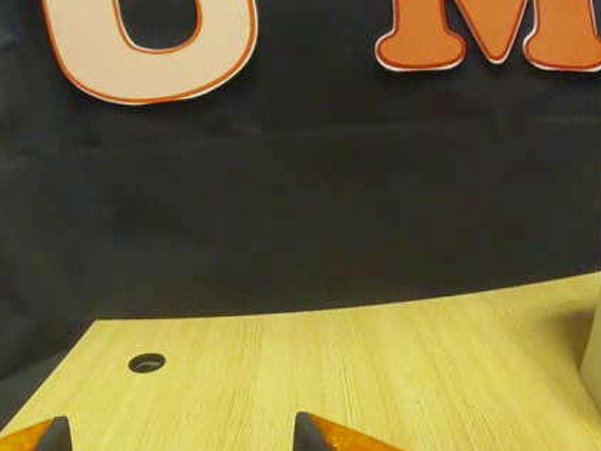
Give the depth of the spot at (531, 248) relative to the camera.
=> 68.1 cm.
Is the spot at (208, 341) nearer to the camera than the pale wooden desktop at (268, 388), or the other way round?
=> The pale wooden desktop at (268, 388).
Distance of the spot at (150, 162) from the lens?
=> 61.8 cm.
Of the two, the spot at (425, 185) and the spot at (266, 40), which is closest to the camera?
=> The spot at (266, 40).
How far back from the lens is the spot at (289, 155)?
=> 62.1 cm.
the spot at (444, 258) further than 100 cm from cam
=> No.
